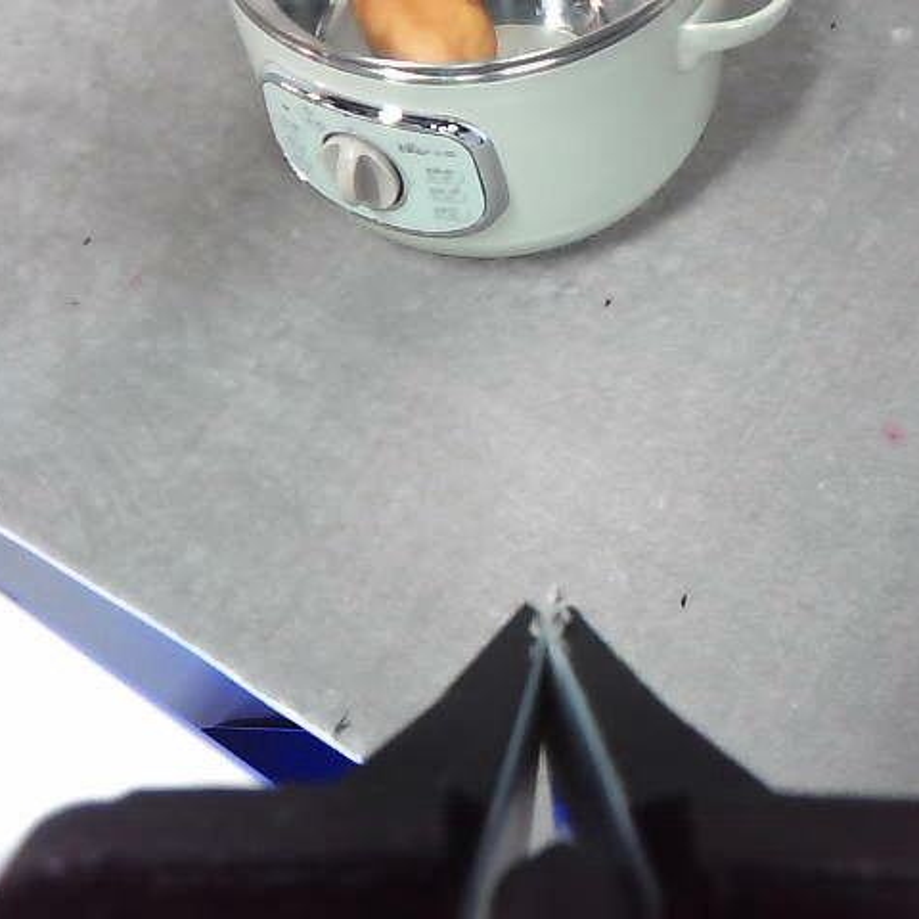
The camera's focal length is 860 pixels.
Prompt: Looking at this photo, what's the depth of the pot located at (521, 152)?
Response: 38.1cm

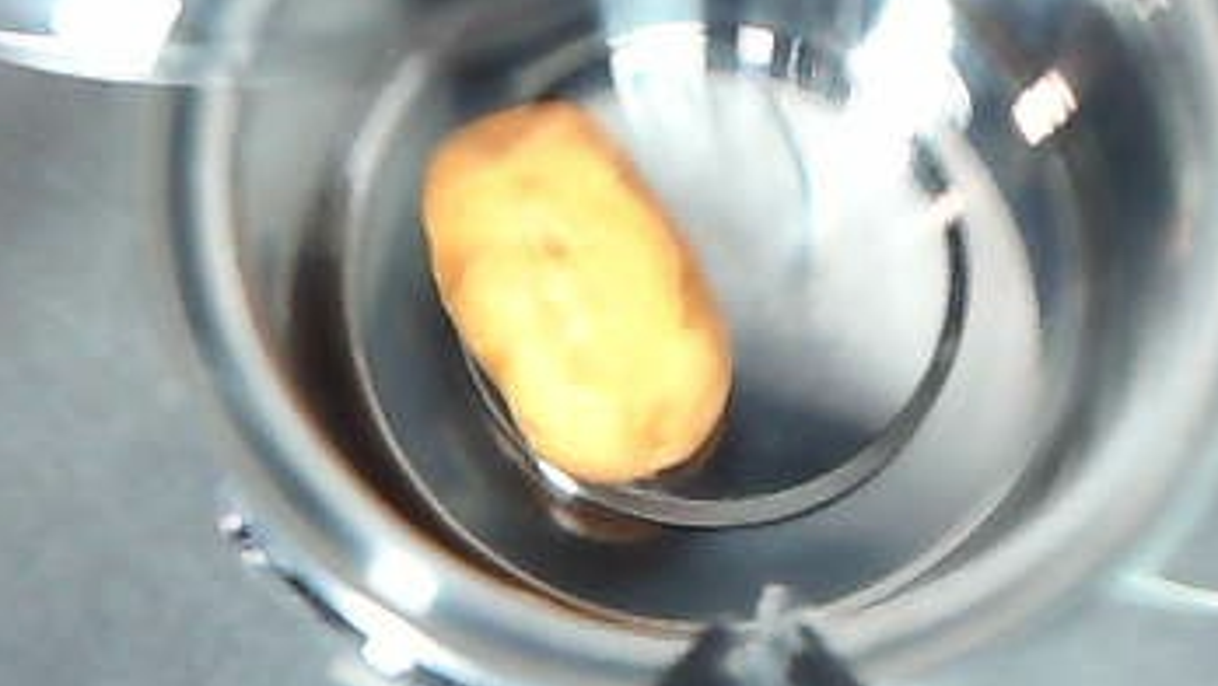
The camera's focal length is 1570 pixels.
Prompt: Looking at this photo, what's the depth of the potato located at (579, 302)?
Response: 34.3cm

